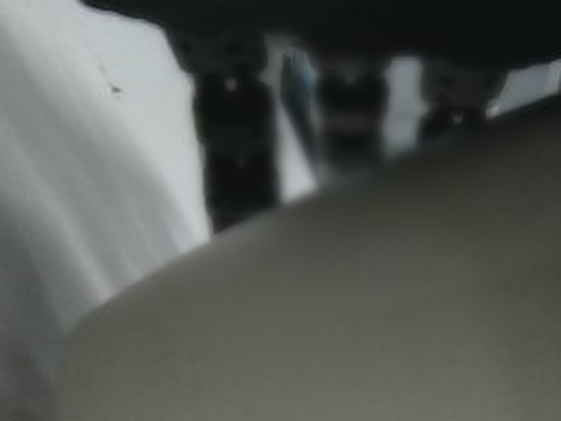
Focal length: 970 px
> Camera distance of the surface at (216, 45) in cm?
14.2
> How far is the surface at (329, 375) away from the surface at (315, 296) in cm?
0.9
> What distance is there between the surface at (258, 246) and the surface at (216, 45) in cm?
3.7
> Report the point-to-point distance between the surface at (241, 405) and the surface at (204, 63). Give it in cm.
5.9
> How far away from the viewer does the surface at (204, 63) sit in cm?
14.9
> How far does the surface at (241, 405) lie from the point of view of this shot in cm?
11.1
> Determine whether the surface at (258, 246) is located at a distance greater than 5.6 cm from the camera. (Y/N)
Y
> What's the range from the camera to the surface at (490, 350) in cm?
10.0
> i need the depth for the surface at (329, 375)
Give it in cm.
10.6
